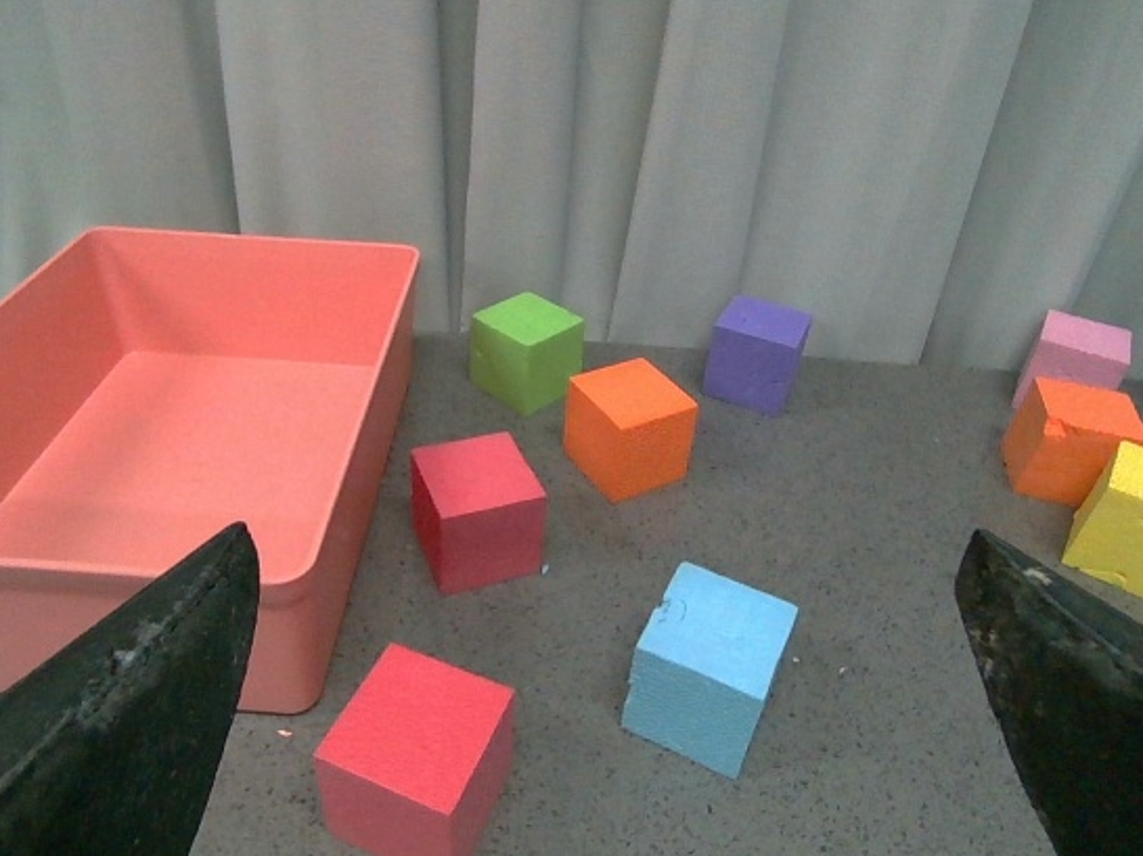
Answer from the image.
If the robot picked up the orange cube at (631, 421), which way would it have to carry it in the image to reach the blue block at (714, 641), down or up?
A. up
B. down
B
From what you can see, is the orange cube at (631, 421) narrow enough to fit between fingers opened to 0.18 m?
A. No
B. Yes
B
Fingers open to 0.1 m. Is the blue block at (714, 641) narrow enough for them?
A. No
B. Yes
B
